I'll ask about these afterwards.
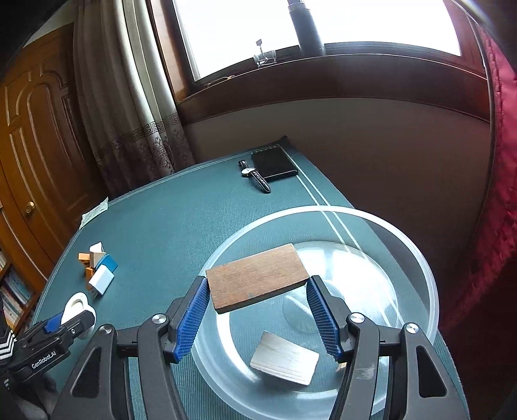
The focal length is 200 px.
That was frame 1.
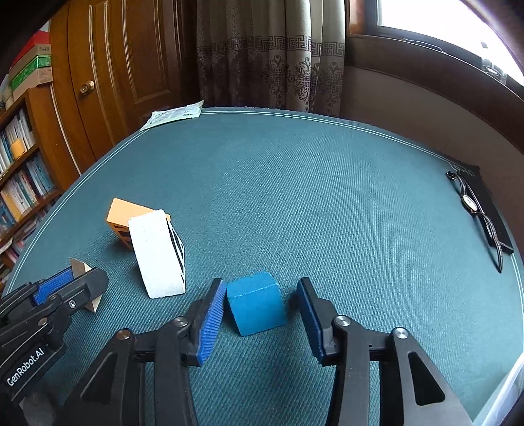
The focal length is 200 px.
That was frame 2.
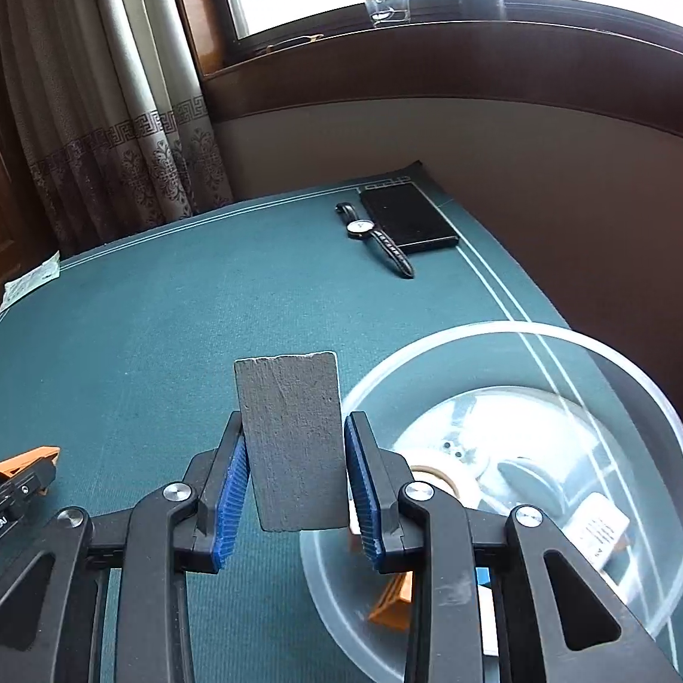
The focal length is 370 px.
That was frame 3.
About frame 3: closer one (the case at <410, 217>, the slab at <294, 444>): The slab
